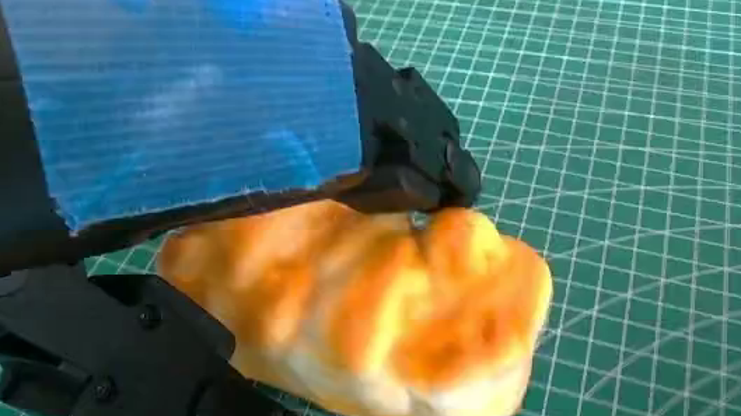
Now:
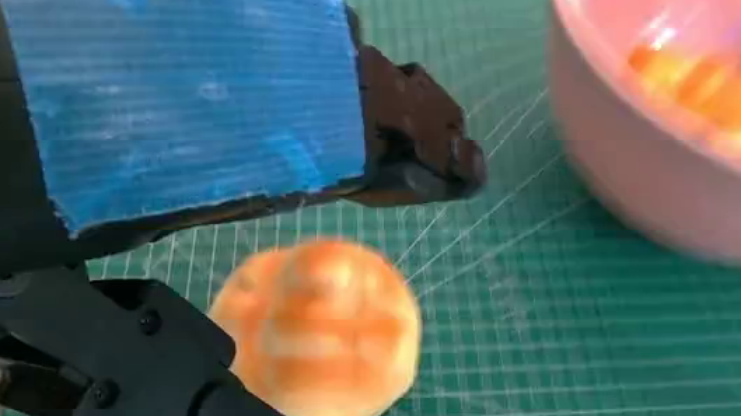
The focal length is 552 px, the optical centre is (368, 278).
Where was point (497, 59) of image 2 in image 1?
[716, 260]
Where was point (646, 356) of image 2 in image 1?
out of view
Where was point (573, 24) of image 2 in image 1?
out of view
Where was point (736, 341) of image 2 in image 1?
out of view
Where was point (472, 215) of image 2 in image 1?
out of view
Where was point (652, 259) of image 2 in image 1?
out of view
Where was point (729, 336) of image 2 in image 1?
out of view
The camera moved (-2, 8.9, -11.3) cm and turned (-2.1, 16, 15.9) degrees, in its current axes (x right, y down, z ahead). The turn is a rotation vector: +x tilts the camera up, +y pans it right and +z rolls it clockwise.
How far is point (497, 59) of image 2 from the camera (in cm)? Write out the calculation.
Match in image 1: (716, 260)
Lens distortion: small
With the camera's turn undone = (716, 260) rotated by (2.1, -16, -15.9) degrees = (513, 179)
Disparity in y = 179 - 59 = 120 px
Pixels from centre = 179 - 278 = -99 px
Depth = (focal length × move down - pixels from centre × move ahead) / disparity = (552 × 8.9 - (-99) × (-11.3)) / 120 = (4912.8 - 1118.7) / 120 = 3794.1 / 120 = 31.6 cm
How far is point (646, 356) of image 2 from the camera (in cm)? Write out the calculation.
Match in image 1: out of view, so can't triangulate
Estimated depth ≈ 22.6 cm
